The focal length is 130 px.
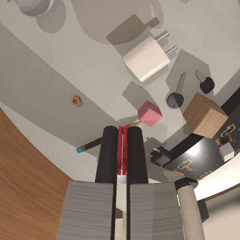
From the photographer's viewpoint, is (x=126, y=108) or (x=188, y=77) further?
(x=126, y=108)

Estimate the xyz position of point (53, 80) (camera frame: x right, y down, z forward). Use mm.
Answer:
(-93, -55, 168)

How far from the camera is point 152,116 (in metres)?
0.173

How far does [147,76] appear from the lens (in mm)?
143

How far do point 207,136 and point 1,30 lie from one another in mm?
348

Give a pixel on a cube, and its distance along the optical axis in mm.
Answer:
(204, 116), 146 mm

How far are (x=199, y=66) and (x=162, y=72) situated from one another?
0.054m

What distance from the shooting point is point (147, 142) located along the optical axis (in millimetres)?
237

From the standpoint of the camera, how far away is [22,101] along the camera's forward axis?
0.617 ft

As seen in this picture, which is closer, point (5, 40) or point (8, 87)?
point (5, 40)

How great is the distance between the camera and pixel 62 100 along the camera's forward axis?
0.187 meters

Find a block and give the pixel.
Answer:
(149,113)

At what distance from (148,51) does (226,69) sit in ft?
0.429

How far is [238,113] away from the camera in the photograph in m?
0.161

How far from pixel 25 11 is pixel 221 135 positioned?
33.1cm

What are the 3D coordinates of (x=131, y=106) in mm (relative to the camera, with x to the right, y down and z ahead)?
(17, -19, 192)

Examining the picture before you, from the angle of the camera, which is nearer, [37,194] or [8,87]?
[8,87]

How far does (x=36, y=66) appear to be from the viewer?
6.02 inches

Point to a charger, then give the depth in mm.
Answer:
(159, 156), 226 mm

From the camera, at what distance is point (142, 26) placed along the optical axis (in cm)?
12.5

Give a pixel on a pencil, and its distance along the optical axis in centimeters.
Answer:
(99, 140), 22.4 centimeters

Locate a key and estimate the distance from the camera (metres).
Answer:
(177, 95), 0.174 metres

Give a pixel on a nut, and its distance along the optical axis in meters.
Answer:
[74,101], 0.186 meters
